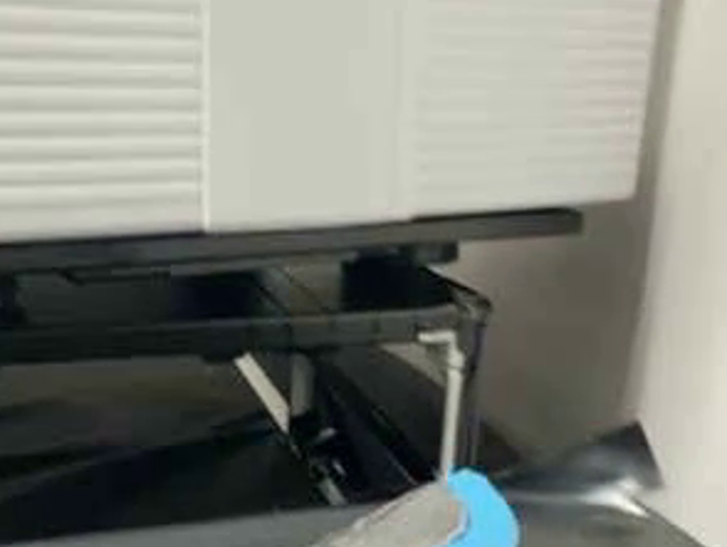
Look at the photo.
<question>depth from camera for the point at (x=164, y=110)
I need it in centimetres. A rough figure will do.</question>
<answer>I'd estimate 36 centimetres.</answer>
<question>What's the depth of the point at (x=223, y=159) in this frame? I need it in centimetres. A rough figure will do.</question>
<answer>The point at (x=223, y=159) sits about 37 centimetres away.</answer>
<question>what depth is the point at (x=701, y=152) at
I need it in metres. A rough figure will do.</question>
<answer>Around 0.44 metres.</answer>
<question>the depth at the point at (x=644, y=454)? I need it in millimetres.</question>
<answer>Looks like 258 millimetres.</answer>
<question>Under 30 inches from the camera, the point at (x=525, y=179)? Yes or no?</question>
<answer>Yes</answer>
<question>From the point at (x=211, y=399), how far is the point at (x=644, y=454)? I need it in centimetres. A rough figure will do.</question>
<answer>Looks like 57 centimetres.</answer>
